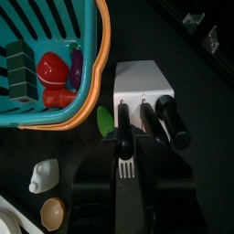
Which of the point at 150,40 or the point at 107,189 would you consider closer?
the point at 107,189

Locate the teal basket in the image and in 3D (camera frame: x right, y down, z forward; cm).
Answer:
(55, 117), at (-7.4, 0.1, 17.0)

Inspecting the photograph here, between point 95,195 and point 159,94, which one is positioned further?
point 159,94

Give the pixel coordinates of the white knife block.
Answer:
[143,81]

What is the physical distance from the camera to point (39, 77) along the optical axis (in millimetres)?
259

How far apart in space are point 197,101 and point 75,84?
23.8 cm

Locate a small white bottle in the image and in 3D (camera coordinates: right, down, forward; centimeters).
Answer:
[44,174], at (-12.6, 7.6, 24.4)

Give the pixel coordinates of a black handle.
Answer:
(124, 128)

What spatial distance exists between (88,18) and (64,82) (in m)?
0.127

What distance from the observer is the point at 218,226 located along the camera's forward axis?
0.257 m

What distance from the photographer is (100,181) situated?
0.071 m

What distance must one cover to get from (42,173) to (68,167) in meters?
0.054

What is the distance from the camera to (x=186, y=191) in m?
0.070

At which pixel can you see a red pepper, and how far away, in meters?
(51, 68), 0.259 meters

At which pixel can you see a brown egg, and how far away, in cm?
(53, 213), 26.1 cm

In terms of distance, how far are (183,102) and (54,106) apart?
252 millimetres

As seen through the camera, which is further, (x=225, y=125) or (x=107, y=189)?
(x=225, y=125)

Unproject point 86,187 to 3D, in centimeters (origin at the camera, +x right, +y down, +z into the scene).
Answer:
(-1.5, 2.6, 7.0)

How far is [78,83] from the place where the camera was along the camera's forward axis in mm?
271

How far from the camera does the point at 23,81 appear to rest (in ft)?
0.879

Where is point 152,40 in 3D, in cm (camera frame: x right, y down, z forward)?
(7.4, -11.9, 29.9)

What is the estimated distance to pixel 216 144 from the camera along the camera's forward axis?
10.66 inches

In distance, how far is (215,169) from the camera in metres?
0.267
